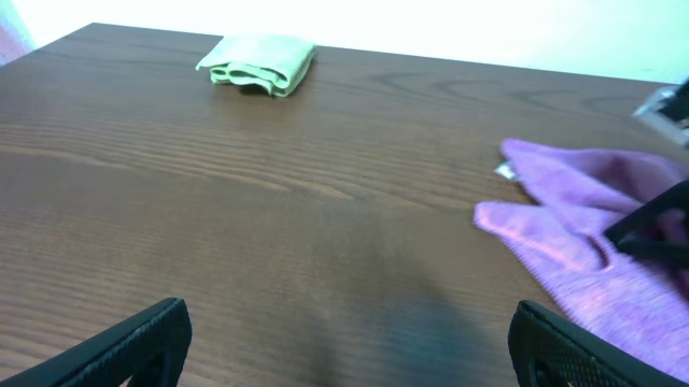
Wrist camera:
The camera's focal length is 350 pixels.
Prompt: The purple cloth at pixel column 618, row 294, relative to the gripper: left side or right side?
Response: The answer is right.

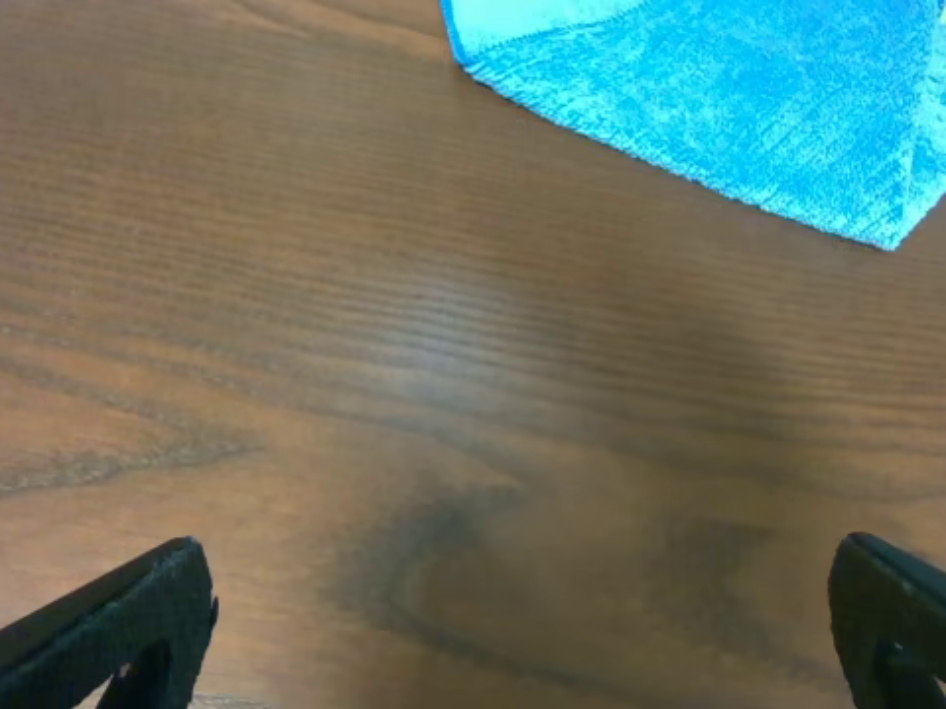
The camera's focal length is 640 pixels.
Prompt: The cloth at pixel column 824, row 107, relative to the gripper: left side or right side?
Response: The answer is right.

